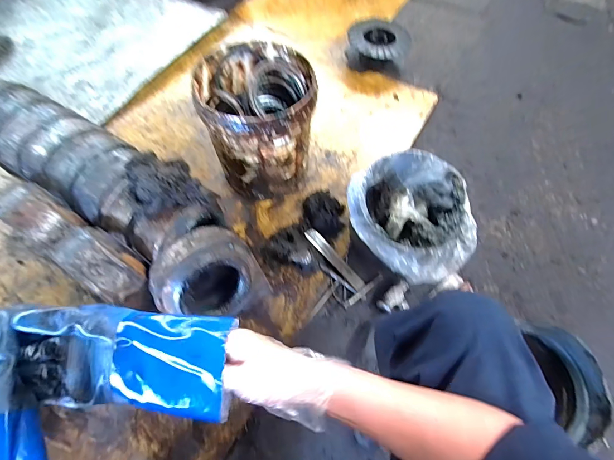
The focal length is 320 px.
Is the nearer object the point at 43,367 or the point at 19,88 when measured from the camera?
the point at 43,367

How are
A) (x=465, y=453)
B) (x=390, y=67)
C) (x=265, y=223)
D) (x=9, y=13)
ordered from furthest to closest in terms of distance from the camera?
(x=9, y=13), (x=390, y=67), (x=265, y=223), (x=465, y=453)

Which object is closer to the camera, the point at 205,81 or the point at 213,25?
the point at 205,81

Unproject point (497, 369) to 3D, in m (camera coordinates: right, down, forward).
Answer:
(0.205, 0.151, 0.340)

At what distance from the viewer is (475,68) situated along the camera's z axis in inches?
52.74

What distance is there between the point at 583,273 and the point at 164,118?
1.534 metres

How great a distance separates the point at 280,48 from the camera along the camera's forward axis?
0.846m

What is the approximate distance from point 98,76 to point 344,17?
1115mm

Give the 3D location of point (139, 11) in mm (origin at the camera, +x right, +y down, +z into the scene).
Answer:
(-758, -990, 1429)

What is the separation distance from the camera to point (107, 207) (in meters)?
0.737

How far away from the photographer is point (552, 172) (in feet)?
3.830

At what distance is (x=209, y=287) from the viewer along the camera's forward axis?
88.4 centimetres

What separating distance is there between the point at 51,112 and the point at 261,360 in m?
0.967

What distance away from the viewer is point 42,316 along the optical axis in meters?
0.301

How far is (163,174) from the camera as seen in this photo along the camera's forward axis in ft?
2.268

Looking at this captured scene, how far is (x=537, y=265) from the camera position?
1.001 m

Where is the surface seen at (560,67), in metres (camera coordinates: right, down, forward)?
(1.168, -0.751, 1.454)

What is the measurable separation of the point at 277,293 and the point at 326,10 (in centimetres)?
141.8

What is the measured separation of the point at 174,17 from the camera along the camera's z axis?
4.517ft

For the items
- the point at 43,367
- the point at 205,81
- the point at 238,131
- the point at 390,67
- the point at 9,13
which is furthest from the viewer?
the point at 9,13

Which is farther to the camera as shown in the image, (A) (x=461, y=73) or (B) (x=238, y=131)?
(A) (x=461, y=73)

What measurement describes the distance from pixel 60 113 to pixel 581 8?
220.3 cm

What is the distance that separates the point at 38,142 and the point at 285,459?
0.973 m
